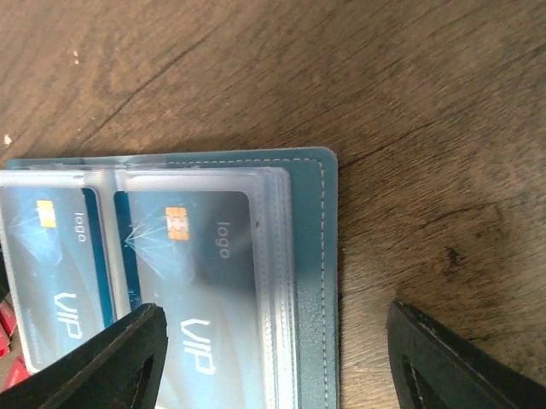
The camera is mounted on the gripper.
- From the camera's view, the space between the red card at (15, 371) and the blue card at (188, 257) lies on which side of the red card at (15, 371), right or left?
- right
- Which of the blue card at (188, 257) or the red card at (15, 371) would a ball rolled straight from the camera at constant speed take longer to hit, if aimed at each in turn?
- the red card
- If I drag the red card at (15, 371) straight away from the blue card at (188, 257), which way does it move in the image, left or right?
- left
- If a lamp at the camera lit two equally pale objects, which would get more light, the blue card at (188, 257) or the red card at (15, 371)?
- the blue card
